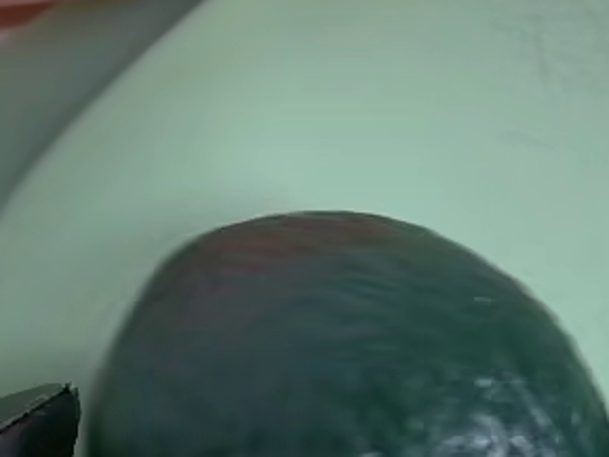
Question: Pick the farther one: the point at [483, 133] or the point at [253, 281].
Answer: The point at [483, 133]

Question: Am I right that the point at [289, 83] is closer to the camera than the point at [424, 304], or not? Reply YES or NO.
Answer: NO

Question: What's the range from the camera to the point at [133, 441]? Use inches. Roughly is fine. Don't use digits.
Answer: Three inches

Question: what depth is the point at [390, 348] at
Use inches. Roughly is fine. Don't use digits.
Answer: Three inches

Question: I want to know how far the point at [378, 361] is from the camera. Use inches. Roughly is fine. Don't use digits.
Answer: Three inches

Question: Kindly provide the distance between the point at [424, 304] and the point at [289, 83]. Use inches. Roughly is fine. Don't use digits.
Answer: Four inches

